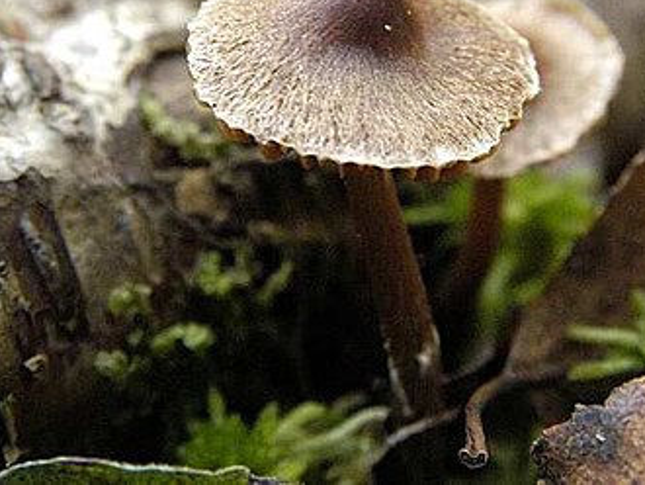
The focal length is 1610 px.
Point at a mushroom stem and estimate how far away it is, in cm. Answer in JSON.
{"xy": [397, 294], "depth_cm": 14.8}
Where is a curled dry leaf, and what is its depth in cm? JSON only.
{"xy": [642, 237], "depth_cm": 16.3}
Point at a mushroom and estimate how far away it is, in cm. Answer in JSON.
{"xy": [364, 110], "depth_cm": 13.2}
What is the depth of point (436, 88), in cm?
13.7
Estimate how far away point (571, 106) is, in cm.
15.9
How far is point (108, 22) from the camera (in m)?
0.16
